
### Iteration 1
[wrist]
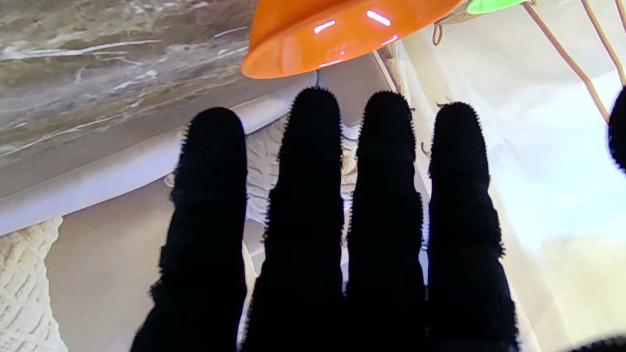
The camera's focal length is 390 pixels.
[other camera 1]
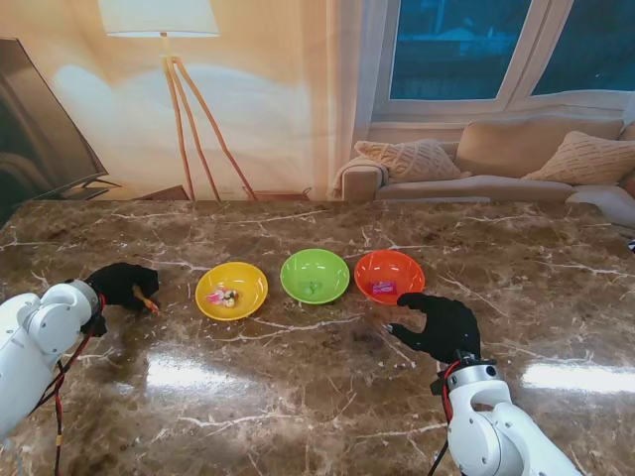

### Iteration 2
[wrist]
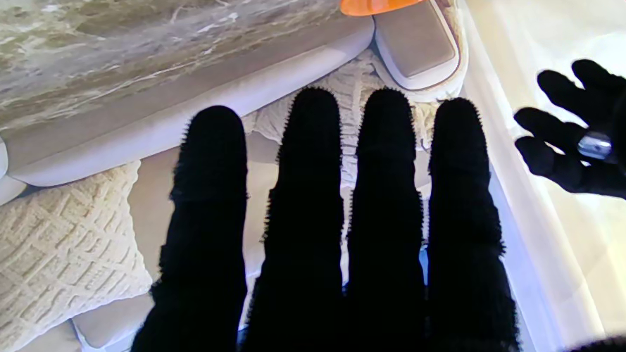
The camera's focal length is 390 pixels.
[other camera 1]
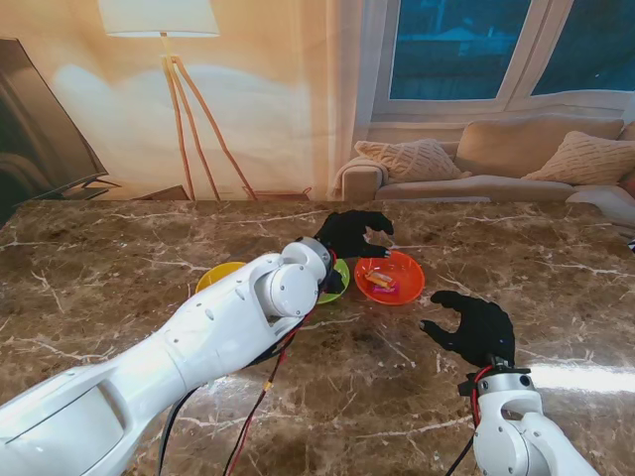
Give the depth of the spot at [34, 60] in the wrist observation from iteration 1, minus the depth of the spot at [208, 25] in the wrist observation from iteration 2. -10.5 cm.
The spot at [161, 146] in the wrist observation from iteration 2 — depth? 55.1 cm.
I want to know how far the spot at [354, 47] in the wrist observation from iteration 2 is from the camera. 52.3 cm.
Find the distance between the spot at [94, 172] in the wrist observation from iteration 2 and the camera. 54.8 cm.
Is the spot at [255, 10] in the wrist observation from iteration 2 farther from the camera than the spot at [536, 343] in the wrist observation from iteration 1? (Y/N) N.
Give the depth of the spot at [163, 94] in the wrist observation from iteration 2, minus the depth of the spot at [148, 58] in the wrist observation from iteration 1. 22.6 cm.
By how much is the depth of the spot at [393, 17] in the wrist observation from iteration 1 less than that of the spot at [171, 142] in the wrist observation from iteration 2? 29.4 cm.
